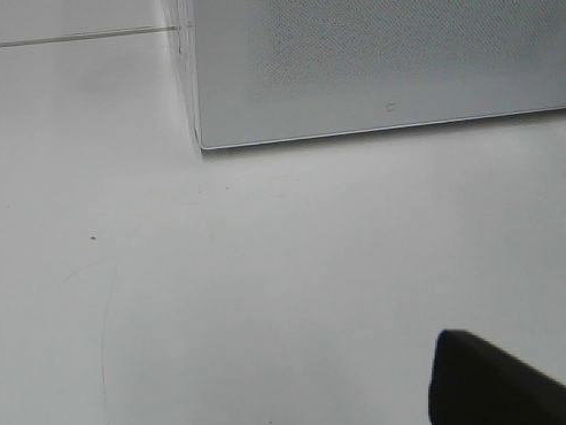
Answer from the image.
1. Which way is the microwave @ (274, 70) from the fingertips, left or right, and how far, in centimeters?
6.0 cm right.
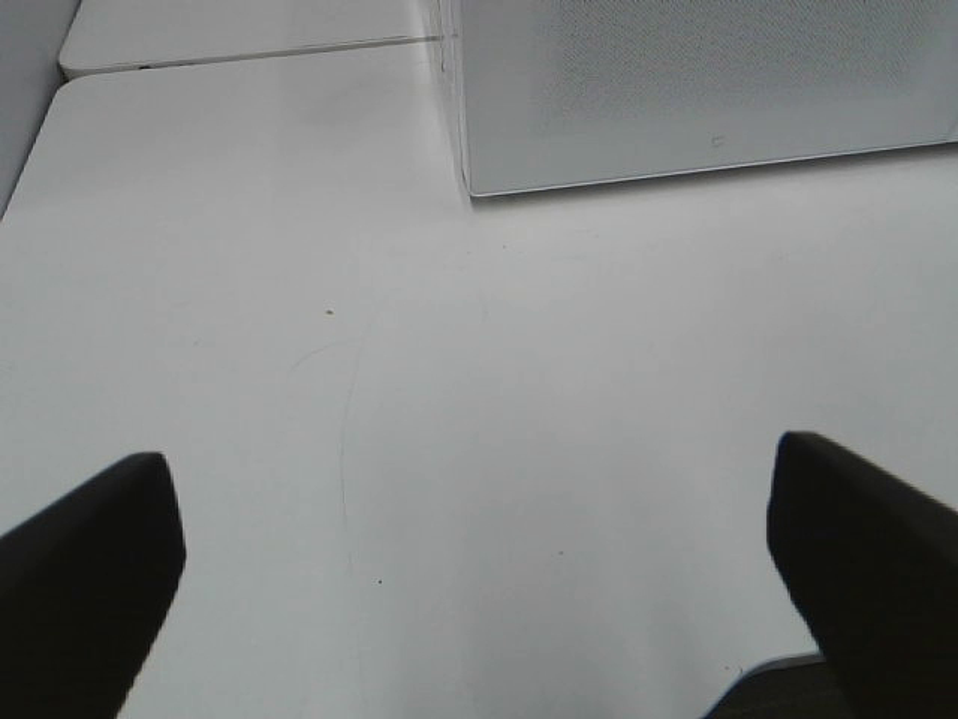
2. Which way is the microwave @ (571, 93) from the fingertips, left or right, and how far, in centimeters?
6.3 cm right.
